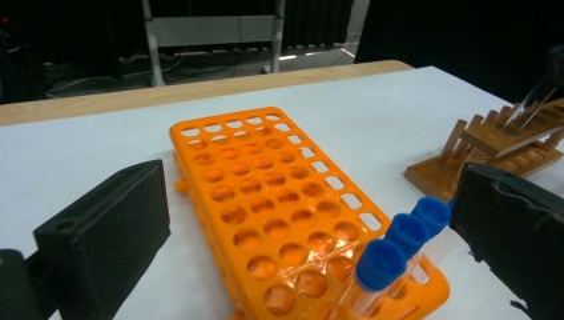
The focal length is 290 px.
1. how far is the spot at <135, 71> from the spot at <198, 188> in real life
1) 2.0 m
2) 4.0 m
1)
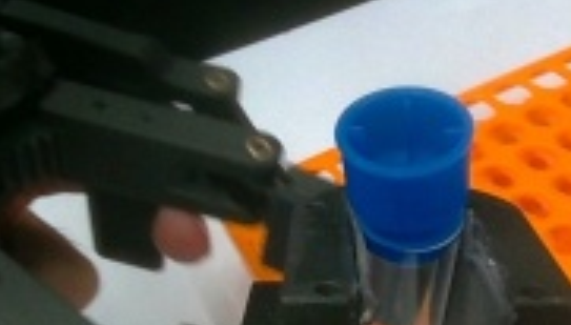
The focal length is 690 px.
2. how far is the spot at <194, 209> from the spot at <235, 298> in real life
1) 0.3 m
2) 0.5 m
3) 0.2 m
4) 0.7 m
3)
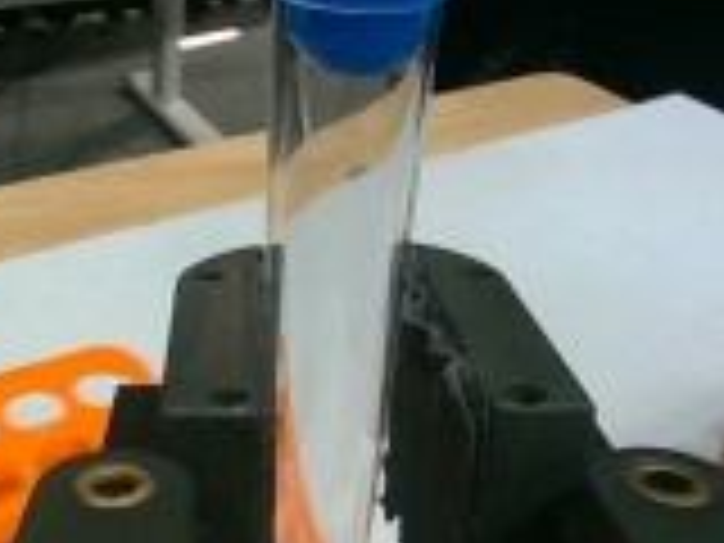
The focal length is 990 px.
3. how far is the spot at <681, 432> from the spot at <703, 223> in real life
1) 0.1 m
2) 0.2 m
2)
